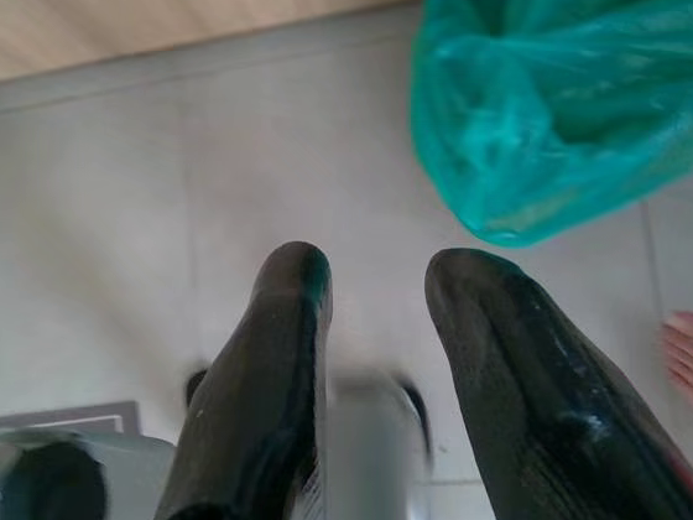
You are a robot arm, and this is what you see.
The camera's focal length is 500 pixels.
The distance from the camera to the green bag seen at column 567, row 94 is 380 millimetres.
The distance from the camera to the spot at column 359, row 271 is 653 millimetres.
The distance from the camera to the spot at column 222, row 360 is 64 millimetres.
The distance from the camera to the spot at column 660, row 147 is 380 millimetres.
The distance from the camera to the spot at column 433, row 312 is 98 millimetres.
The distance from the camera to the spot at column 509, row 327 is 68 millimetres.
